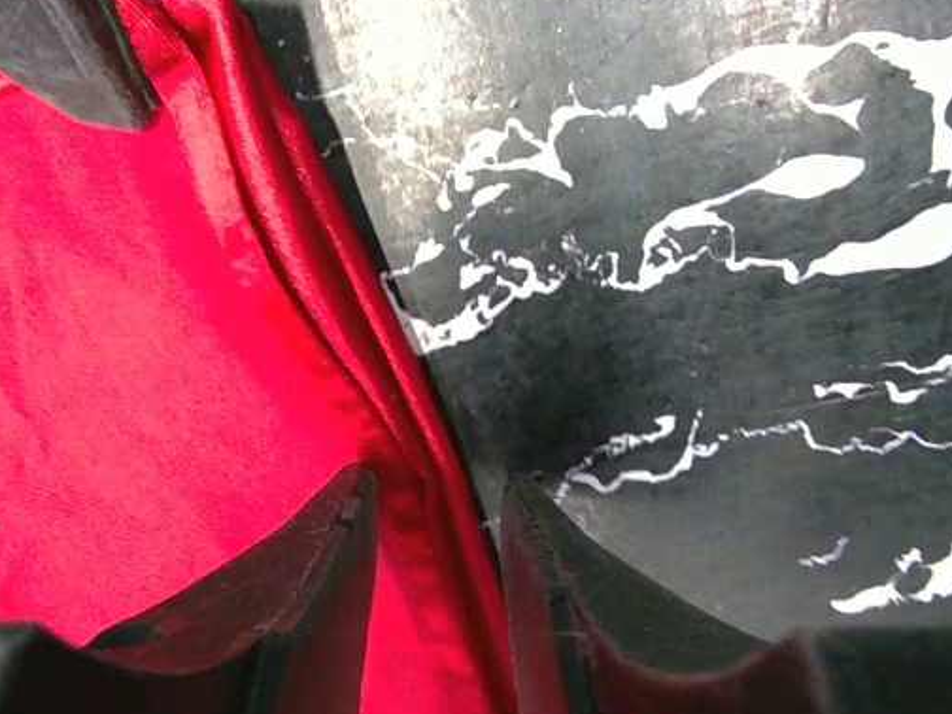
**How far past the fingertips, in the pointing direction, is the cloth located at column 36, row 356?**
2.3 cm.

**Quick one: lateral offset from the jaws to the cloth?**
7.7 cm left.

